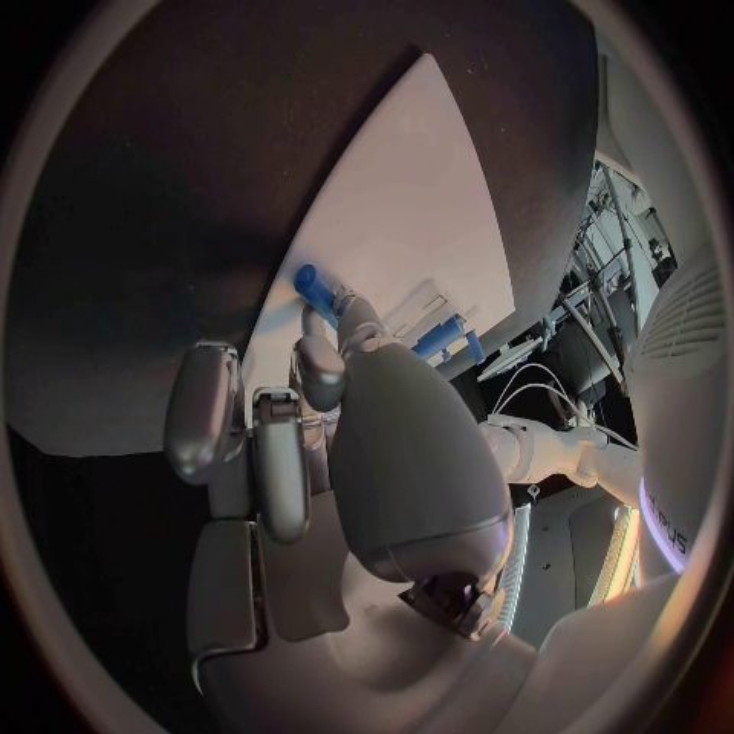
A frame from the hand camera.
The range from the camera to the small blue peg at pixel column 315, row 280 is 0.107m.
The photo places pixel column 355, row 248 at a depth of 0.109m.
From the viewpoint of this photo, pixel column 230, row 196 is 0.062m away.
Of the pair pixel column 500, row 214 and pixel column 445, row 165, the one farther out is pixel column 500, row 214.
